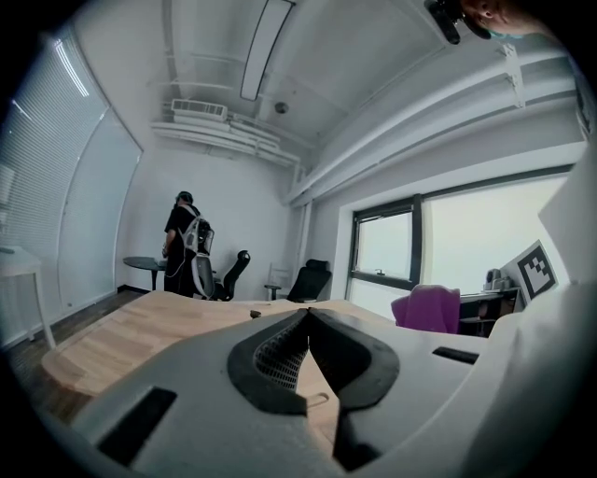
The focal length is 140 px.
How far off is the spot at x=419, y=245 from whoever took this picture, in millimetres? 1095mm.
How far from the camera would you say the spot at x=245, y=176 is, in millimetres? 2372mm.
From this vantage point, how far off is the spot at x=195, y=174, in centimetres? 196.0cm.
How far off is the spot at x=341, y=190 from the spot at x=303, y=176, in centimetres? 94.8cm.
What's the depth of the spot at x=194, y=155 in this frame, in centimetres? 194.2cm.
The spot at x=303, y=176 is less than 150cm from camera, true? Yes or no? No.
